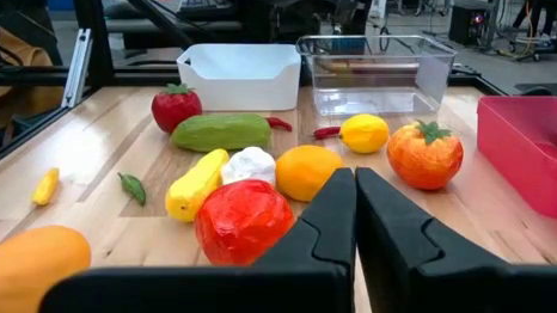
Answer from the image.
Which way, left or right, should the orange fruit at <307, 165> be dragged across the image to reach the red tomato at <177, 105>? -> Left
If the gripper heads right from where it is now, is it moving away from the orange tomato at <424, 149>? Write 1 for yes and 0 for no. -> 0
Relative to the red tomato at <177, 105>, is the red pepper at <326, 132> on the left or the right in the image? -> Right
Does the red tomato at <177, 105> need to move down or up in the image so that it reaches the orange fruit at <307, 165>? -> Down
gripper goes 1000 millimeters forward, fingertips past the red pepper? Write 1 for yes and 0 for no. -> 1
